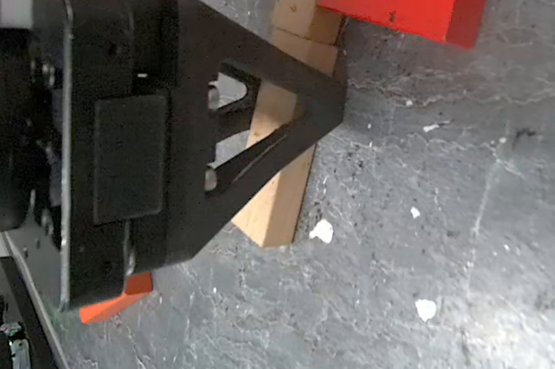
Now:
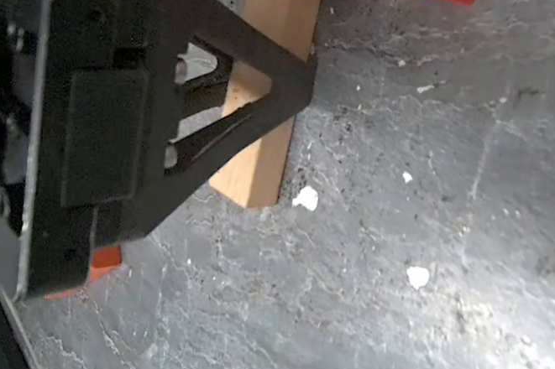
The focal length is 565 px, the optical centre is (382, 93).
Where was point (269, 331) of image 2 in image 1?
[289, 359]
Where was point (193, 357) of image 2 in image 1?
out of view
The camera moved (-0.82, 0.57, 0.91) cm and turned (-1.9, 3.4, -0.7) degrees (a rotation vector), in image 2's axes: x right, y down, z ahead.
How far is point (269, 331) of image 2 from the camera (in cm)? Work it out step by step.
Same point in image 1: (289, 359)
Lens distortion: small, but non-square pixels can throw off triangulation
Estimated depth ≈ 20.8 cm
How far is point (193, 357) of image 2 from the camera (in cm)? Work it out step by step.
Same point in image 1: out of view, so can't triangulate
Estimated depth ≈ 23.8 cm
